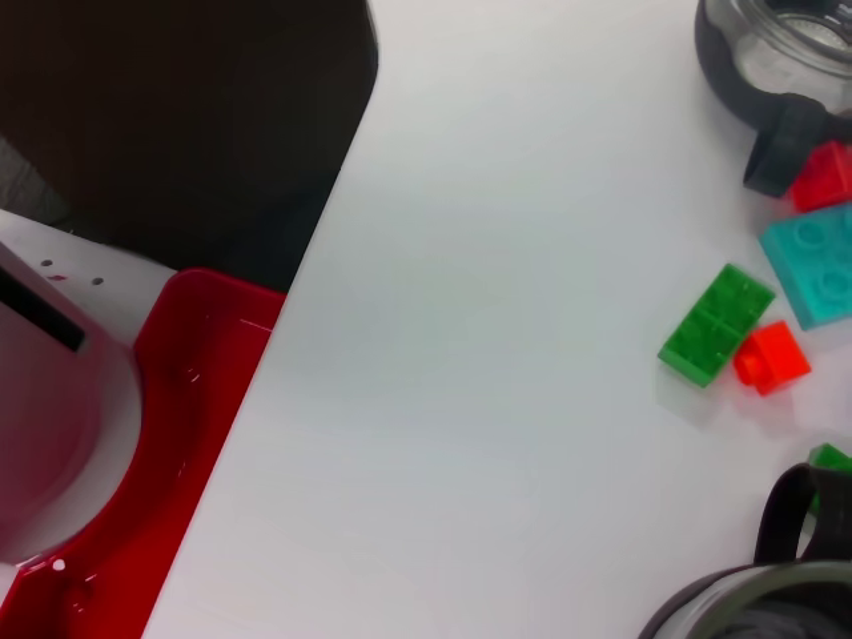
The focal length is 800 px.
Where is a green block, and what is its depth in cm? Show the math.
Pixel: (718, 324)
Endpoints: (680, 373), (753, 276)
Span in the image = sqrt((753 - 680)**2 + (373 - 276)**2) = 121 px
Real span ~ 3.4 cm
Distance = focal length * real span / span in the image = 800 * 3.4 / 121 = 22.5 cm
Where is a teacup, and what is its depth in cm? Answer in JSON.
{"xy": [779, 45], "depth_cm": 21.4}
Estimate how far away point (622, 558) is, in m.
0.22
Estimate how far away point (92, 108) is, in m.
0.70
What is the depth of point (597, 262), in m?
0.24
